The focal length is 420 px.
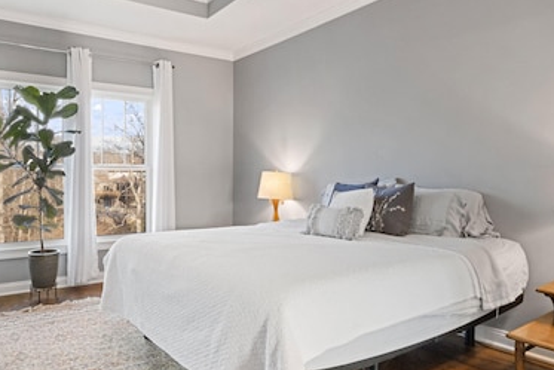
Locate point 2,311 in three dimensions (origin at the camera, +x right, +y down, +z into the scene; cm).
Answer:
(-231, 106, 323)

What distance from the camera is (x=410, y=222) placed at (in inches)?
118

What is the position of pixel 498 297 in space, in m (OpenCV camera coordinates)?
(1.23, 0.64, 2.50)

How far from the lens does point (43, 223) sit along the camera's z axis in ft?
11.9

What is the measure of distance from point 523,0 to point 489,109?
0.69 metres

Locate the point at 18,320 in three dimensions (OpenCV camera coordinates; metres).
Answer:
(-2.02, 1.05, 3.00)

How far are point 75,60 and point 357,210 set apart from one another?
318 centimetres

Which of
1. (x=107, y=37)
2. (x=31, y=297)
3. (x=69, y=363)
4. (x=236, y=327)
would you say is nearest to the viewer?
(x=236, y=327)

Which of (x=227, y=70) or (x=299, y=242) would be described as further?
(x=227, y=70)

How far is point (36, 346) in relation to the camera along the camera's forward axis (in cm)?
254

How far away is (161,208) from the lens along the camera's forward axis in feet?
15.2

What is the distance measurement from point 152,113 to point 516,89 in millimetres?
3550

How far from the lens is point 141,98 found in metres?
4.68

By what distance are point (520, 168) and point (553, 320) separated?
1000 millimetres

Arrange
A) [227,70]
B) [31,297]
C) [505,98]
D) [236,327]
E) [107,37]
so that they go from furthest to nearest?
[227,70]
[107,37]
[31,297]
[505,98]
[236,327]

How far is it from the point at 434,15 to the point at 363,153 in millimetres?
1199

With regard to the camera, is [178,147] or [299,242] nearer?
[299,242]

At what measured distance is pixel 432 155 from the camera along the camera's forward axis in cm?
334

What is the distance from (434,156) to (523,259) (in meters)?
0.94

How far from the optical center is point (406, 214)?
2956 millimetres

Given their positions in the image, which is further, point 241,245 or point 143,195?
point 143,195

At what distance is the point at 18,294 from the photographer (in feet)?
12.2

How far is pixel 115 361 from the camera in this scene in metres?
2.38
